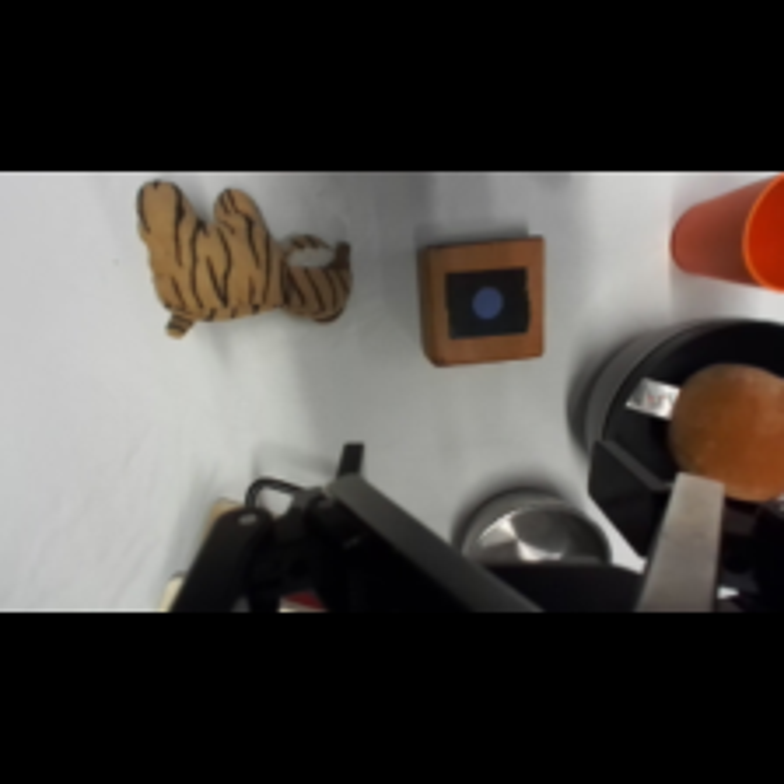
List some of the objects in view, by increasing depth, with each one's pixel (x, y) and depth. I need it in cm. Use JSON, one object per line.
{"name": "black pot", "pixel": [631, 477], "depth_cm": 12.5}
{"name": "tiger plush toy", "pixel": [229, 267], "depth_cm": 26.5}
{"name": "orange cup", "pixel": [736, 236], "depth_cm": 28.1}
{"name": "brown wooden box", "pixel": [530, 253], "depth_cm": 30.6}
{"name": "brown round object", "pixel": [726, 428], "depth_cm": 30.6}
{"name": "metal bowl", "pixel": [519, 526], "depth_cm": 40.5}

